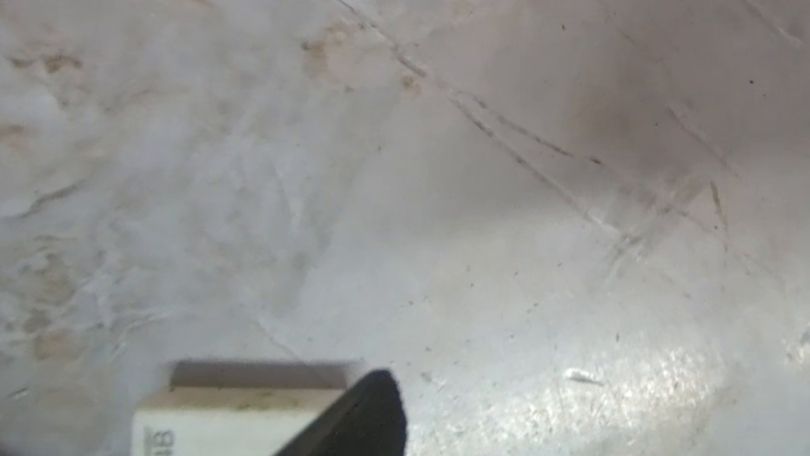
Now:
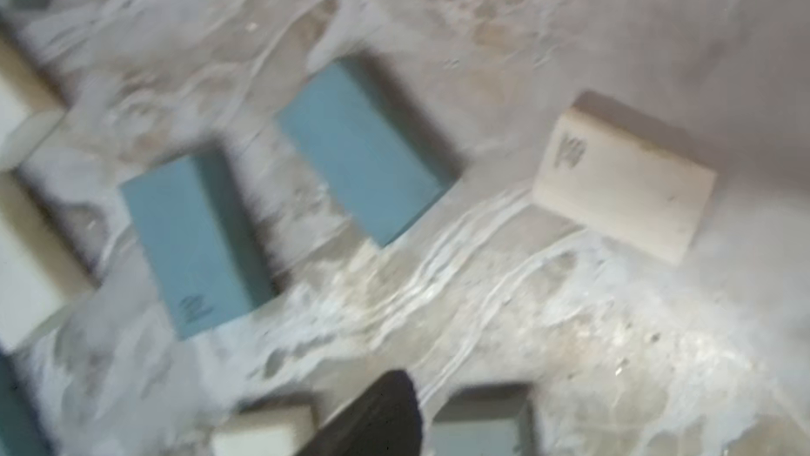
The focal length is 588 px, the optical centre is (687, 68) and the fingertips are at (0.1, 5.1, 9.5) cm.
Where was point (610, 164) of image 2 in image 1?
[206, 441]
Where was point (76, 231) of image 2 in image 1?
out of view
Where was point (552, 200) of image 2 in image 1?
out of view
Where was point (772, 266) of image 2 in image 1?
out of view
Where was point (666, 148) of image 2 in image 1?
[279, 391]
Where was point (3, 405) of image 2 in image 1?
out of view
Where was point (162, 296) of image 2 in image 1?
out of view
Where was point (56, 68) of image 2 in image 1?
out of view
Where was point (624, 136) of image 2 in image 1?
[213, 405]
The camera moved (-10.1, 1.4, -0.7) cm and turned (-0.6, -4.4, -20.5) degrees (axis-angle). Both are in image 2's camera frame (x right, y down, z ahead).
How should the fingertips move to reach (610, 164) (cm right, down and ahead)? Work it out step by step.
Same point in image 1: (206, 441)
Lens distortion: small
Without the rotation = (206, 441) rotated by (0.6, 4.4, 20.5) degrees = (189, 239)
Parallax in x = 189 - 610 = -421 px
Pixels from centre = 189 - 687 = -498 px
Depth = (focal length * move right - pixels from centre * move ahead) / parallax = (588 * (-10.1) - (-498) * (-0.7)) / (-421) = (-5938.8 - 348.6) / (-421) = -6287.4 / (-421) = 14.9 cm
Right of the camera = (x - centre x) * depth / focal length = (610 - 687) * 14.9 / 588 = -2.0 cm
Down from the camera = (y - centre y) * depth / focal length = (164 - 68) * 14.9 / 588 = 2.4 cm
From the fingertips = (right, down, depth) - fingertips = (-2.0, 2.4, 14.9) - (0.1, 5.1, 9.5) = (-2.1, -2.7, 5.4) cm
Between the fingers? no
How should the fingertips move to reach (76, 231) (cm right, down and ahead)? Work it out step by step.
Same point in image 1: out of view, so can't triangulate
Estimated depth ≈ 17.2 cm
Right of the camera ≈ -17.9 cm
Down from the camera ≈ 4.5 cm
From the fingertips = (right, down, depth) - fingertips = (-17.9, 4.5, 17.2) - (0.1, 5.1, 9.5) = (-18.0, -0.6, 7.7) cm
Between the fingers? no
